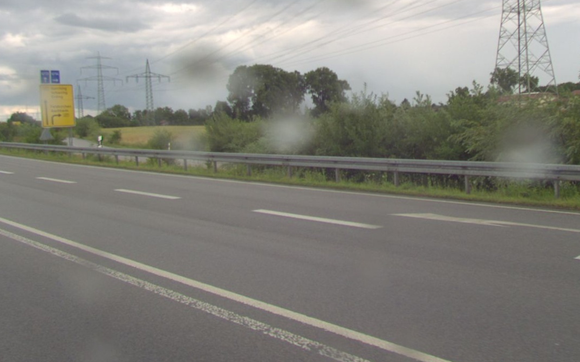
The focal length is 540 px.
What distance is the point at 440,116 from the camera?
61.0 feet

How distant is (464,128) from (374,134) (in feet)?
13.7

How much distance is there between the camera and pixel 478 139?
15.2 metres

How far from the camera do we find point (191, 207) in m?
11.2

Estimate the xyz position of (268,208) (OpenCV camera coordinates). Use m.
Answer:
(-0.41, 0.52, 10.83)

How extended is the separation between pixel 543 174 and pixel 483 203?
1329 millimetres

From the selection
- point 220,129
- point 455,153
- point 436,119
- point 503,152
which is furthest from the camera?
point 220,129

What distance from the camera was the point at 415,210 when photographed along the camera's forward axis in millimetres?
10357

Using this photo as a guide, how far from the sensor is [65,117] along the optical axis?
123 ft

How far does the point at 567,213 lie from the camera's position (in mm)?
9409

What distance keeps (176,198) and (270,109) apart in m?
35.1

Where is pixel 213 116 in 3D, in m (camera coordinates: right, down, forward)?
(-7.36, -6.19, 53.17)

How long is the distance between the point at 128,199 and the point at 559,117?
11066 mm

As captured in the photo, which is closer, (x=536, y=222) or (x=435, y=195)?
(x=536, y=222)

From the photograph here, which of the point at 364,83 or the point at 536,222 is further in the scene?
the point at 364,83

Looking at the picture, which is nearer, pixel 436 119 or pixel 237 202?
pixel 237 202

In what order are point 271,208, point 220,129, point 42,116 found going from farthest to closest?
point 220,129
point 42,116
point 271,208

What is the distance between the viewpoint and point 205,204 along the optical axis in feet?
38.7

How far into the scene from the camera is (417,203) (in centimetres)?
1116

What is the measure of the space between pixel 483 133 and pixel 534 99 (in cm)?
177

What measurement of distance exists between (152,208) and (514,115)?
1029 centimetres

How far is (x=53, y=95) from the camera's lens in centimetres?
3676

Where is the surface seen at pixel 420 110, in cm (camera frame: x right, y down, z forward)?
(491, -258, 1977)
